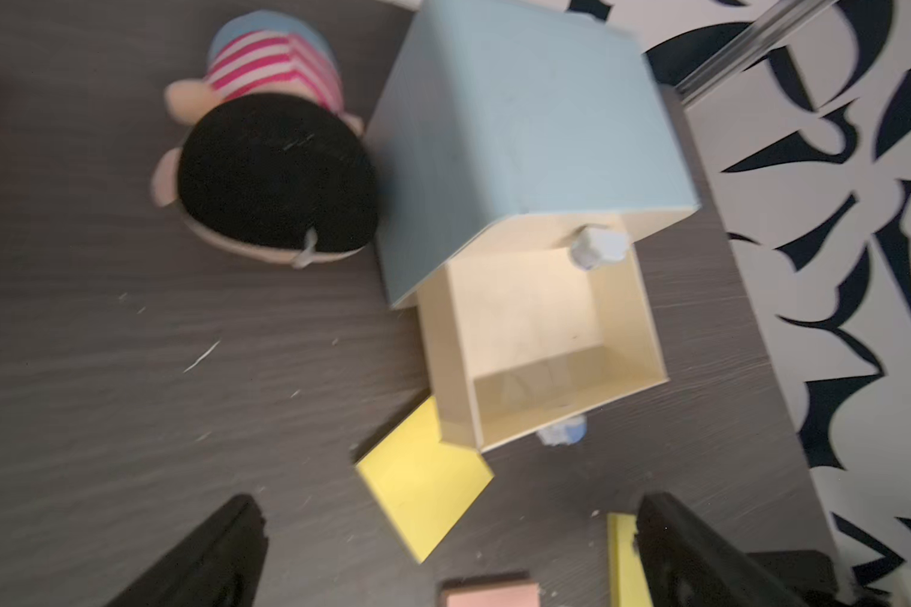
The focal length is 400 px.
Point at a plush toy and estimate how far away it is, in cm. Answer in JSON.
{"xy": [271, 182], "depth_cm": 21.4}
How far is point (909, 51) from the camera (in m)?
0.489
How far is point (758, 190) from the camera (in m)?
0.634
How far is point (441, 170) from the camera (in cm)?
22.6
